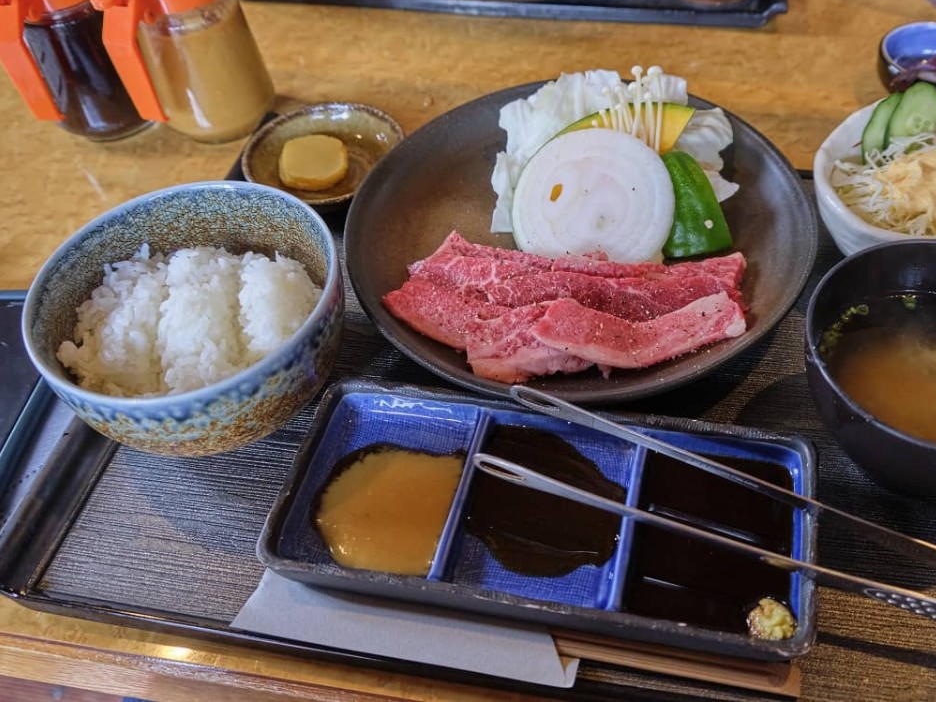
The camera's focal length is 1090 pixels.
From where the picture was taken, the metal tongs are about 15.2 inches away.
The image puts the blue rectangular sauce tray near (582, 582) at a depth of 15.5 inches.
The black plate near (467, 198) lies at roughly 22.1 inches from the camera.
